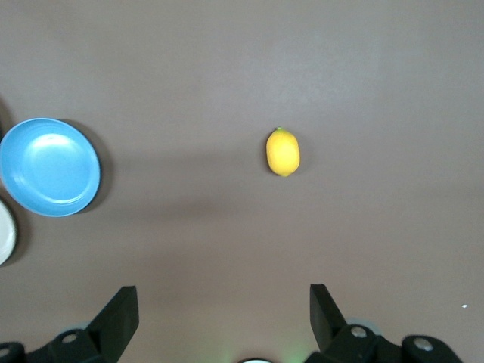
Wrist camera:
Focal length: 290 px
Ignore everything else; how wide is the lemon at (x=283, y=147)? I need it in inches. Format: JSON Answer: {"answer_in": 2}
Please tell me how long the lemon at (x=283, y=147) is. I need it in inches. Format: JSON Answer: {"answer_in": 3}
